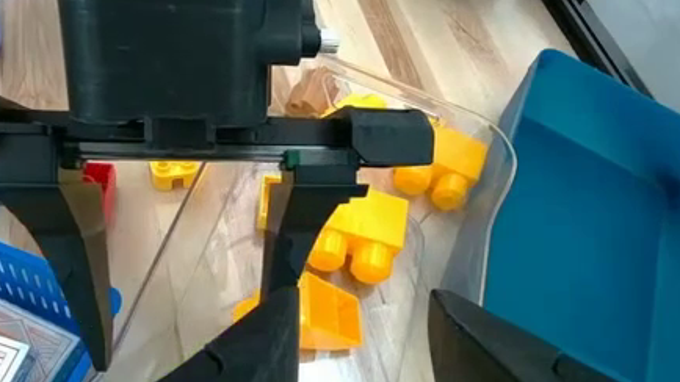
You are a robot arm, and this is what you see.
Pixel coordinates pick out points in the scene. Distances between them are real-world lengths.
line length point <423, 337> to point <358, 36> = 28.6 cm
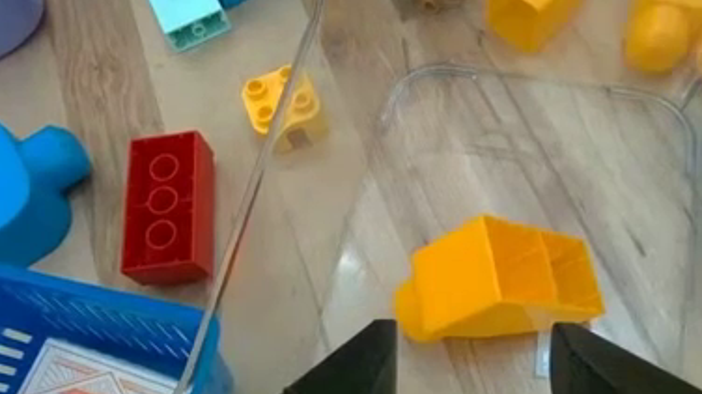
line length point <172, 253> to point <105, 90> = 12.0 cm
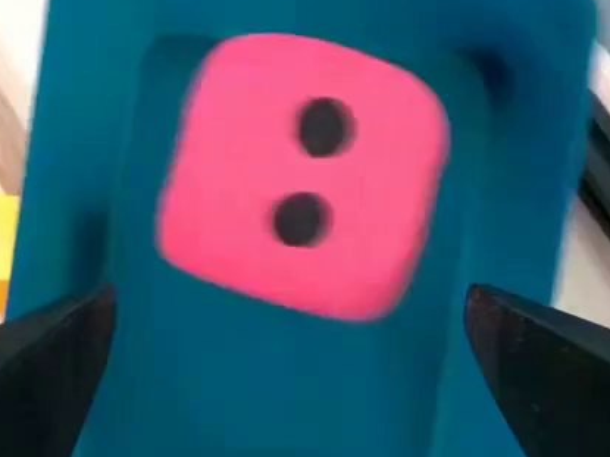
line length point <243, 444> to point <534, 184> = 17.3 cm
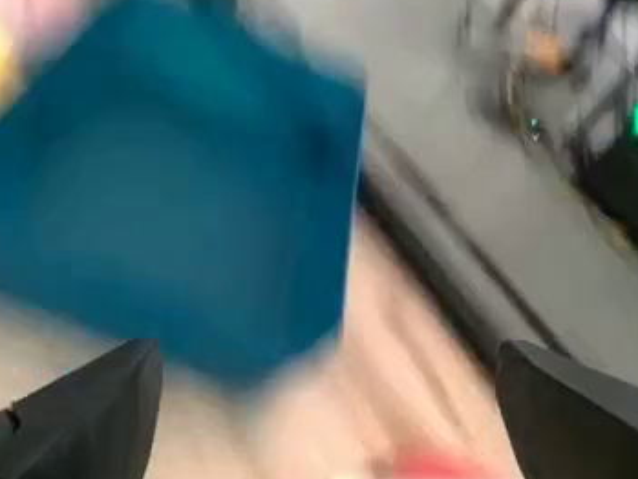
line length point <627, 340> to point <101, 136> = 236.1 cm
